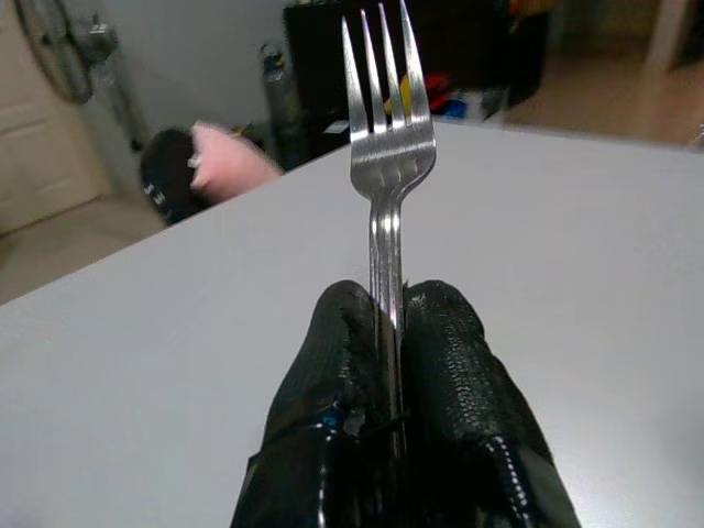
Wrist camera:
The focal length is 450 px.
Camera-wise, pixel (642,495) or the fork located at (384,155), which is closer?
=> The fork located at (384,155)
Distance of pixel (449,333) from the lens?
=> 7.2 cm
Would you say pixel (402,154) lies more than 28 cm from where the camera is? (Y/N)
=> N
Measure how much further back pixel (384,223) is relative to pixel (452,318).
=> 3.6 cm
Depth of pixel (435,344) from the viewer?
=> 7.1 cm
What's the range from the camera to pixel (397,96)?
=> 13.0 cm
